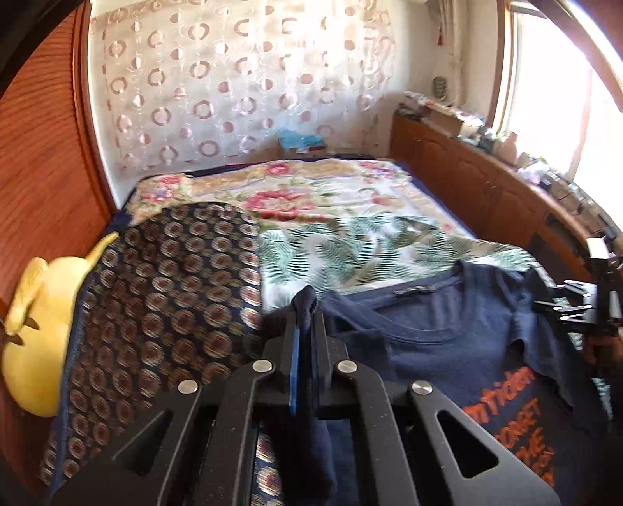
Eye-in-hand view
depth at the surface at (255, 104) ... 138.8 cm
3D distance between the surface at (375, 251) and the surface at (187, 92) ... 157.2 cm
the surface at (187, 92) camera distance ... 116.4 cm
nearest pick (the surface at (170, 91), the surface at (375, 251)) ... the surface at (375, 251)
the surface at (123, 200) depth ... 150.4 cm
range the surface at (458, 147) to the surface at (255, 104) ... 139.9 cm
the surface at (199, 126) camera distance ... 137.0 cm
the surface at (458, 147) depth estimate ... 118.9 cm
